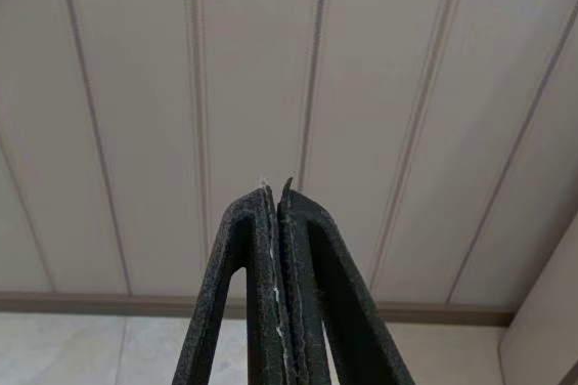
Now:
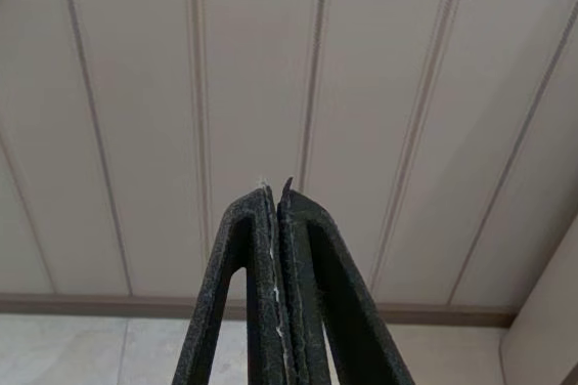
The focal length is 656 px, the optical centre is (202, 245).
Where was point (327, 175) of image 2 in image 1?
[327, 175]
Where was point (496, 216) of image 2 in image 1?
[496, 215]
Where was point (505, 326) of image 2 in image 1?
[504, 325]
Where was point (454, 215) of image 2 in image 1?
[454, 214]
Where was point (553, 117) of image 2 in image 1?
[553, 116]
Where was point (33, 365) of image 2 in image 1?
[31, 363]
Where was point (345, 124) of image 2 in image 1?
[344, 123]
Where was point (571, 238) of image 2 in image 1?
[570, 237]
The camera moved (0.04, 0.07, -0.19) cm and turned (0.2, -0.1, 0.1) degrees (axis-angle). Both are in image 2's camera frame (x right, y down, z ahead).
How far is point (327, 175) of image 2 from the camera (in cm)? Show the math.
Same point in image 1: (327, 175)
Lens distortion: small
With the camera's turn undone = (327, 175) rotated by (-0.2, 0.1, -0.1) degrees = (328, 177)
Disparity in y = 177 - 175 = 2 px, too small to triangulate
Estimated depth ~ 81.0 cm
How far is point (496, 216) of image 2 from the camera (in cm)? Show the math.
Same point in image 1: (496, 215)
Lens distortion: small
With the camera's turn undone = (496, 215) rotated by (-0.2, 0.1, -0.1) degrees = (497, 217)
Disparity in x = 497 - 496 = 1 px, too small to triangulate
Estimated depth ~ 85.2 cm
